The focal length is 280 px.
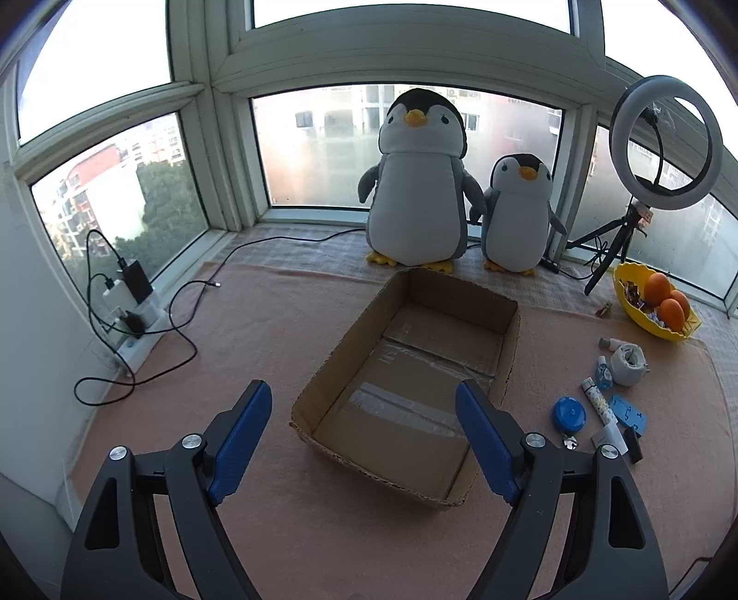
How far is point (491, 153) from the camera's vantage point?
0.445 m

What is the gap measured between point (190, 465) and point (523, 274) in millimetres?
549

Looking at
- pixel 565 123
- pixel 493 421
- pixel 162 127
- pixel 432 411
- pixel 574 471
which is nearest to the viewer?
pixel 574 471

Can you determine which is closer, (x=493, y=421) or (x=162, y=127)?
(x=493, y=421)

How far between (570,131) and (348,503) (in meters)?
0.646

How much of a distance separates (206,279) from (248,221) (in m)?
0.207

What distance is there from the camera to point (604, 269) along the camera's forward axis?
39.3cm

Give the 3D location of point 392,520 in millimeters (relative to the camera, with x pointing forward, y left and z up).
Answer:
(214, -26, -204)

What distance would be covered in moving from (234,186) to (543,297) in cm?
68.3

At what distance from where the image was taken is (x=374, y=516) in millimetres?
218

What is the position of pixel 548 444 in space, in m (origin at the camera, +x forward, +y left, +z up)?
(0.067, -0.057, -0.042)

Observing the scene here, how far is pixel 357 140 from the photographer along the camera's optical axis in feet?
1.654

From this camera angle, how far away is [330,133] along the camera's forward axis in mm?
503

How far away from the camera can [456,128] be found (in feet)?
1.185

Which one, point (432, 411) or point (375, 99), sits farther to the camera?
point (375, 99)

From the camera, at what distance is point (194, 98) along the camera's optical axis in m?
0.389

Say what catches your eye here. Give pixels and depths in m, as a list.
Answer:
- box (415, 383): 0.323 m

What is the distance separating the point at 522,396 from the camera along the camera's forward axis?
301 millimetres
